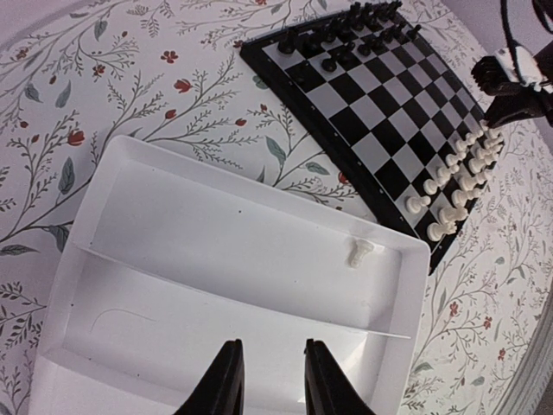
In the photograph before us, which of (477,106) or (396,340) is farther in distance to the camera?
(477,106)

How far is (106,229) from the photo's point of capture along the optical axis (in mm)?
193

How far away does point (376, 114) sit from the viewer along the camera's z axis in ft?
0.898

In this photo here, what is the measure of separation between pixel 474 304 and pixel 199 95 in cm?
36.5

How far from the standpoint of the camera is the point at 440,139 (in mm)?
293

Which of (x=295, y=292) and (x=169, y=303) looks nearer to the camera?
(x=169, y=303)

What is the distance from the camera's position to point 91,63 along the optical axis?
0.225 meters

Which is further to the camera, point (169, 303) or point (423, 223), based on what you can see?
point (423, 223)

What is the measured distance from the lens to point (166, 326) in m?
0.188

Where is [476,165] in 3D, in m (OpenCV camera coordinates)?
(0.241, -0.045, 0.293)

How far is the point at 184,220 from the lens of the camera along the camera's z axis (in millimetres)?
212

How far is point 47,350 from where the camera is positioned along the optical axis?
141 mm

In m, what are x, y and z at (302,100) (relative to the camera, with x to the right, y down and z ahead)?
(0.026, -0.092, 0.253)

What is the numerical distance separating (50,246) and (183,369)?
136mm

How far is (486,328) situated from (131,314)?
371mm

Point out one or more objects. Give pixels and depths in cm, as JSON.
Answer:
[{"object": "white compartmented rectangular plastic tray", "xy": [217, 225], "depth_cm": 21.8}]

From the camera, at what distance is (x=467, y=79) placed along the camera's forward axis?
15.26 inches

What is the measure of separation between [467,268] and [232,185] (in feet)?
0.895
